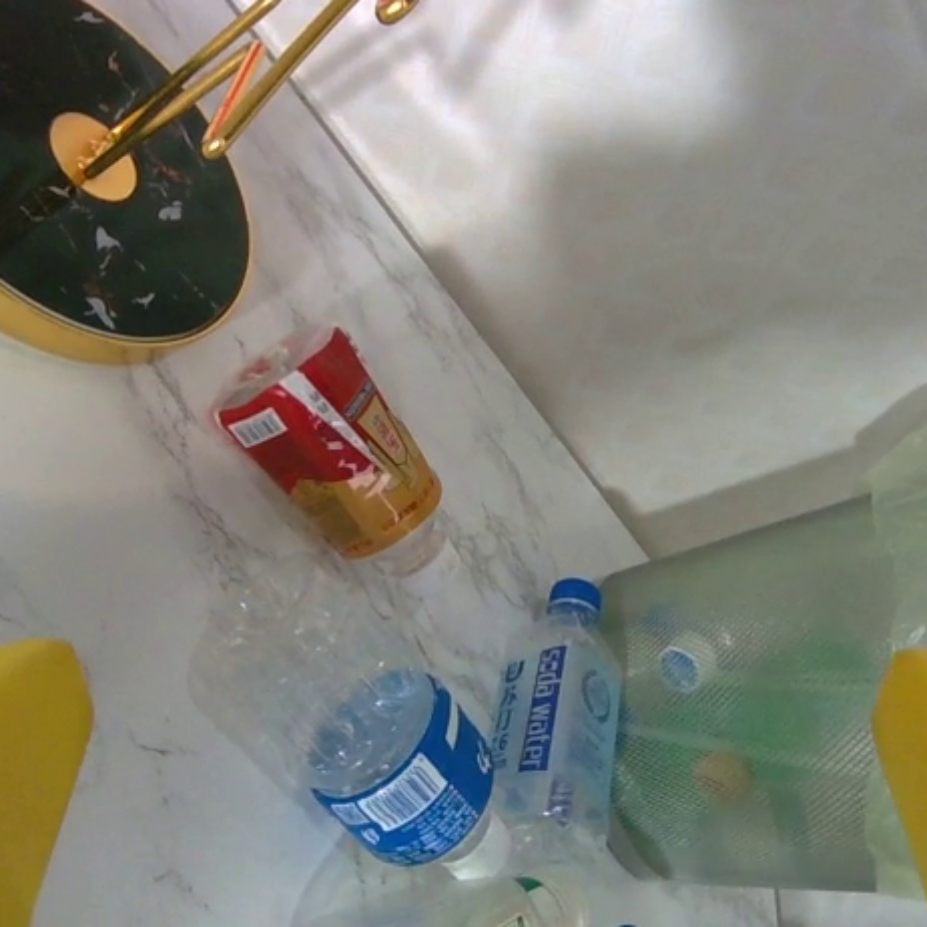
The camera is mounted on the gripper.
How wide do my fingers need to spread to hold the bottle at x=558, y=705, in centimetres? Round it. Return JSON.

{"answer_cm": 7}

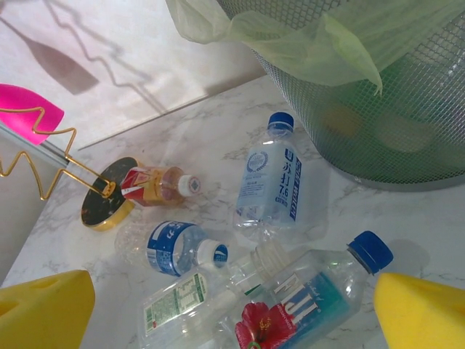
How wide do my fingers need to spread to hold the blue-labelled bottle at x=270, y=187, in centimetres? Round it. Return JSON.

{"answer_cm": 6}

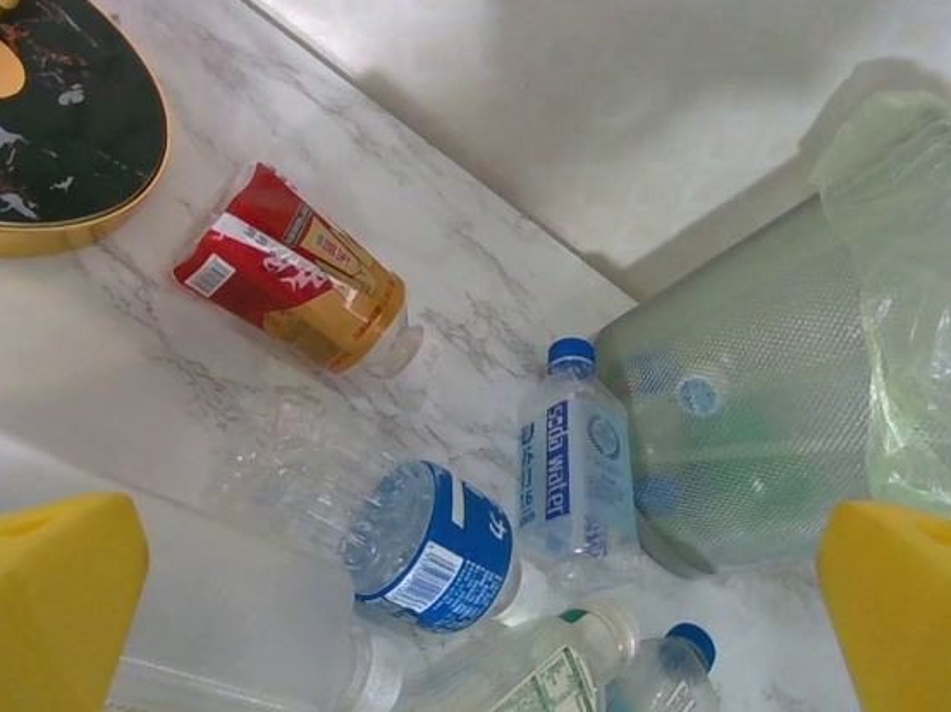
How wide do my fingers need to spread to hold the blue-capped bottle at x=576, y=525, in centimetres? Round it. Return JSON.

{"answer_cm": 7}

